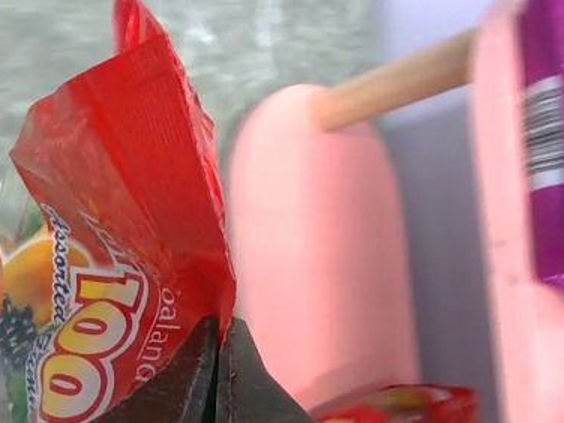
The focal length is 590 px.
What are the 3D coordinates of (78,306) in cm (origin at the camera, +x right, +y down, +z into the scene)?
(-6.1, 2.8, 17.2)

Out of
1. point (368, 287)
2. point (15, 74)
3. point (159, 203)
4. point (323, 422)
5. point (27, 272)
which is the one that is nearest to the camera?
point (159, 203)

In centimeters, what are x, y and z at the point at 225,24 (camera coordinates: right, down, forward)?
(-4.1, -13.2, 42.9)

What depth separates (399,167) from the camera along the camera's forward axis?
57.2cm

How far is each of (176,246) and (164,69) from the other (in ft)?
0.14

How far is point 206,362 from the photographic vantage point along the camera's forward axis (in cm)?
10.8

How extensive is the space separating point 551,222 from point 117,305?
0.18m

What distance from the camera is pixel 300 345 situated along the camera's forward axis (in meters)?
0.38

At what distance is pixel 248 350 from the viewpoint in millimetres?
116

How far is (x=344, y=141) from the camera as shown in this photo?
454mm

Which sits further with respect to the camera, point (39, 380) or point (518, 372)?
point (518, 372)

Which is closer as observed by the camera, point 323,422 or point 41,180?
point 41,180

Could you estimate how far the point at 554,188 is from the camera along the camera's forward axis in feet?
0.82

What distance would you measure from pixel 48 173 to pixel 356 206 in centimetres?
30.7

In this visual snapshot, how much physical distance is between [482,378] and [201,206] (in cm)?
45.1

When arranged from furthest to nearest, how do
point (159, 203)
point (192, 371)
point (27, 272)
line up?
point (27, 272), point (159, 203), point (192, 371)

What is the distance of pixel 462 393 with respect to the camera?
40.5 centimetres

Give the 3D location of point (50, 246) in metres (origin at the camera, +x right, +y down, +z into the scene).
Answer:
(-0.075, 0.011, 0.187)

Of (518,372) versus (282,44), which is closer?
(518,372)

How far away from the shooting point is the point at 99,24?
35.2 cm

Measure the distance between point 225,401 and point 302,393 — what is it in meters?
0.30

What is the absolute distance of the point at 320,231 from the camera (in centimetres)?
41.7

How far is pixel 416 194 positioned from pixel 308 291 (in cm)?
20.8
